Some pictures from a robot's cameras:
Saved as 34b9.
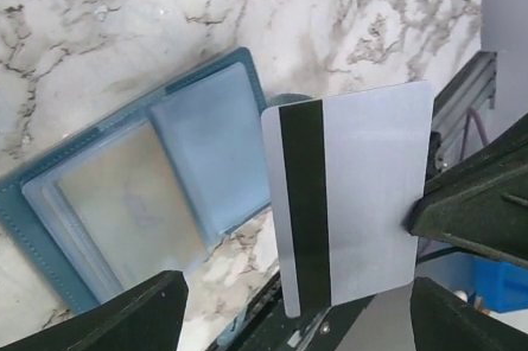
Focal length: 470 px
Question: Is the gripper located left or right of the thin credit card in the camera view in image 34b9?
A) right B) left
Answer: B)

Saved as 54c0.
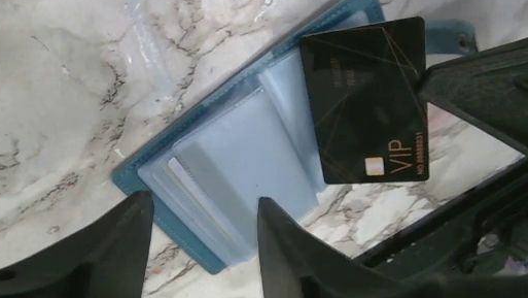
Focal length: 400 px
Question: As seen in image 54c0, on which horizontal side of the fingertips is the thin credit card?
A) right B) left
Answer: A)

